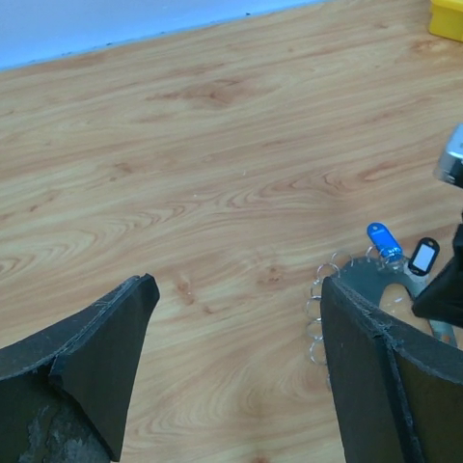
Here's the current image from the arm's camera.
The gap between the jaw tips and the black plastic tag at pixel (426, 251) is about 341 mm.
